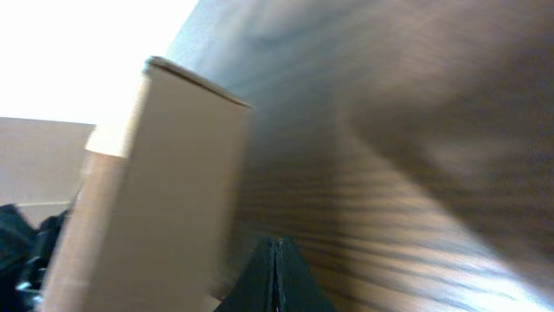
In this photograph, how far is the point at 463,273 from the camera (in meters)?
0.103

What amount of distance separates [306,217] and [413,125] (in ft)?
0.267

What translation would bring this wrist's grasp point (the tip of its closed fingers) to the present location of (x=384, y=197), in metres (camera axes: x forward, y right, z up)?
(0.034, 0.051, 0.015)

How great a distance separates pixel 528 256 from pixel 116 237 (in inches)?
5.22

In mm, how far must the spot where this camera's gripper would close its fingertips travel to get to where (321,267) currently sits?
75

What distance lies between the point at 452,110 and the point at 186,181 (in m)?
0.104

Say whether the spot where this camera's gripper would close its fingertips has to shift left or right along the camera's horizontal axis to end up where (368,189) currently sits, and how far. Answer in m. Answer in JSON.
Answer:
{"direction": "right", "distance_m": 0.046}

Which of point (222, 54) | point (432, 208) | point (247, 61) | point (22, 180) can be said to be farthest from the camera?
point (22, 180)

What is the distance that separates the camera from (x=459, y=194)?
10.5 cm

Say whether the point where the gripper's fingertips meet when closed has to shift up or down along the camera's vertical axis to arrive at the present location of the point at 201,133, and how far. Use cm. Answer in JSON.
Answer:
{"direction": "up", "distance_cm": 4.2}

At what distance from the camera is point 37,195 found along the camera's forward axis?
0.681 m

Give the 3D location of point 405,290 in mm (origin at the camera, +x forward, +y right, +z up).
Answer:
(120, 57, -59)

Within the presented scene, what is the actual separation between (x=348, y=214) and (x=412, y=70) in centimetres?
7.5

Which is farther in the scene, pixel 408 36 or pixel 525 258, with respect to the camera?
pixel 408 36

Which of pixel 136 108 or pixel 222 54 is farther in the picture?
pixel 222 54

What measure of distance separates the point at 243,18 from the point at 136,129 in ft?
0.599

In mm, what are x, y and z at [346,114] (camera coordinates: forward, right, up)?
(148, 38, 21)

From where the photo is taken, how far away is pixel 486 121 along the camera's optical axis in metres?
0.099

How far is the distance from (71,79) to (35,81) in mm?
69

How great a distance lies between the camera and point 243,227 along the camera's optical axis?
22.6cm

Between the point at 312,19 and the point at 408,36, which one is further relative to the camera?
the point at 312,19

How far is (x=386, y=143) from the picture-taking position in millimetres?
129

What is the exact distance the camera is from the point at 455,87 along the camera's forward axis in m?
0.107

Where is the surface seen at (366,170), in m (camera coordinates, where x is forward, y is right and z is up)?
(0.138, 0.045, -0.008)

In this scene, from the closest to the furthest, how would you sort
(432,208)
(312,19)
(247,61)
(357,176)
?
(432,208) → (357,176) → (312,19) → (247,61)

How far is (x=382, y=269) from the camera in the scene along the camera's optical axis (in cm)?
12.9

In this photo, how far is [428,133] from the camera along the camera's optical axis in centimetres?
11.5
